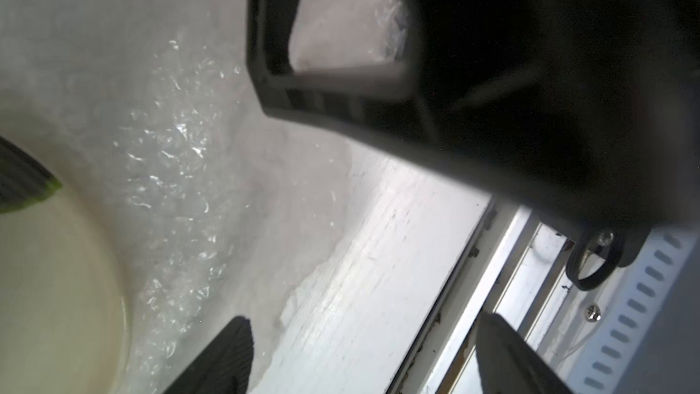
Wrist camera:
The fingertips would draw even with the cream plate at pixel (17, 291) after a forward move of 1 in.
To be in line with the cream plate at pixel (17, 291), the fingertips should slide 6 in to the left.
